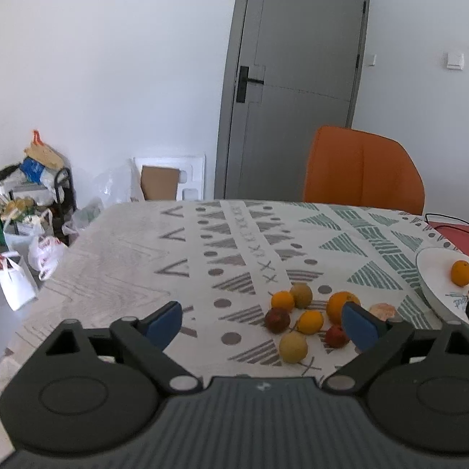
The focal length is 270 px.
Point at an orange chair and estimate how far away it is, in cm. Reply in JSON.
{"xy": [363, 173], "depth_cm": 84.0}
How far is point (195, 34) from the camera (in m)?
1.195
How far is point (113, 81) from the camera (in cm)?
121.9
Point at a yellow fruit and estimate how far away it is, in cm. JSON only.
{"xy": [293, 346], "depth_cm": 21.9}
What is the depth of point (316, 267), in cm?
34.8
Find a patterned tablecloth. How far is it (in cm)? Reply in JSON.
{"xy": [128, 260], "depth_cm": 31.8}
